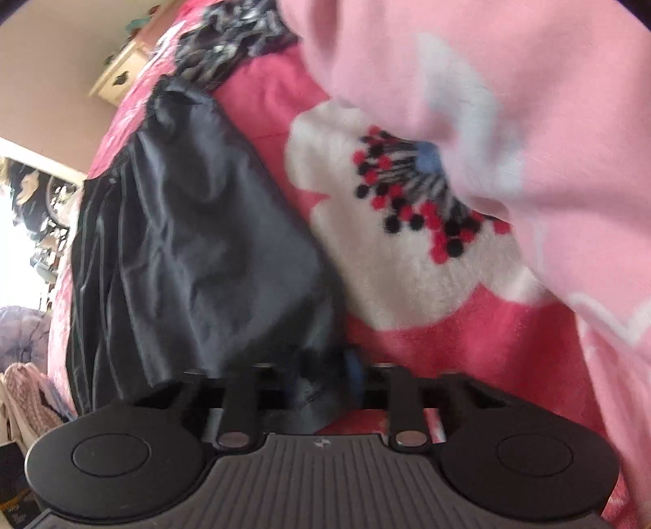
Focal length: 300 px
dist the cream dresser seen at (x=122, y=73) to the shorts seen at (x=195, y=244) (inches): 48.2
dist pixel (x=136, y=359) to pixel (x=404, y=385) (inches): 10.7
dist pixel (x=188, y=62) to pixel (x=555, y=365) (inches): 21.4
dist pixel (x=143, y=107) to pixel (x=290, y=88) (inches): 16.0
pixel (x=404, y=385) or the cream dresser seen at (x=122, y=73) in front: pixel (x=404, y=385)
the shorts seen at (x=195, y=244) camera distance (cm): 22.5
